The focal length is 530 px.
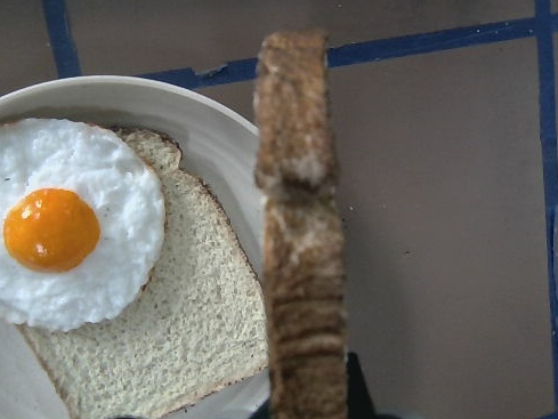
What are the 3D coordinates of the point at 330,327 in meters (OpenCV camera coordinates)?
(0.010, 0.022, 0.102)

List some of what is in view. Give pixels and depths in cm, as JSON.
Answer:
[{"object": "egg", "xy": [50, 224], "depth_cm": 21.0}]

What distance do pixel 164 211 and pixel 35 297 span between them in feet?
0.208

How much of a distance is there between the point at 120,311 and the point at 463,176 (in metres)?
0.188

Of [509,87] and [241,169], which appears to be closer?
[241,169]

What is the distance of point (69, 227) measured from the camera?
8.38 inches

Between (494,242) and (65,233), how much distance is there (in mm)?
224

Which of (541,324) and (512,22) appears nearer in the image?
(512,22)

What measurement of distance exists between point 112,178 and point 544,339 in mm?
264

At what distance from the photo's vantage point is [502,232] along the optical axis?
29.8 cm

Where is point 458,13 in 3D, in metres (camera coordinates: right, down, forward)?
(0.092, -0.101, 0.269)

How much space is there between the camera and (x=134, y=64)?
0.240m

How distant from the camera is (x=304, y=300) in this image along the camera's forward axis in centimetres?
10.1

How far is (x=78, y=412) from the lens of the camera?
0.803 ft

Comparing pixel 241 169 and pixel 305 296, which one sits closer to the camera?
pixel 305 296

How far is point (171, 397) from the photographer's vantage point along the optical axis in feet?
0.825

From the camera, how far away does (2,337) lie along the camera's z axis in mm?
242

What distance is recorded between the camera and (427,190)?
28.3 cm
